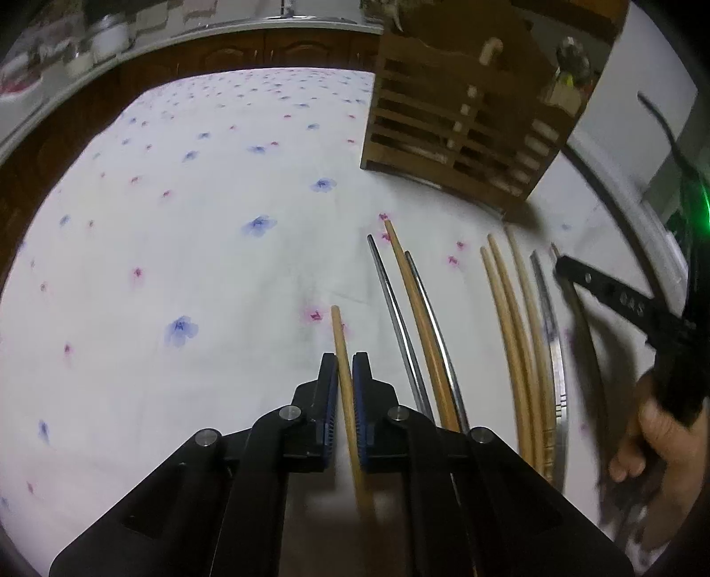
pixel (x=345, y=279) depth value = 0.153 m
pixel (x=202, y=172)-pixel (x=374, y=509) closer to camera = pixel (x=374, y=509)
sensor-to-pixel (x=282, y=231) distance = 0.165 m
measured distance pixel (x=402, y=166) to pixel (x=432, y=238) = 0.068 m
viewer distance to pixel (x=432, y=238) = 0.179 m
pixel (x=442, y=412) depth estimate = 0.121 m
pixel (x=402, y=166) depth estimate = 0.199 m
straight-line distance pixel (x=282, y=231) to pixel (x=374, y=509) = 0.162 m
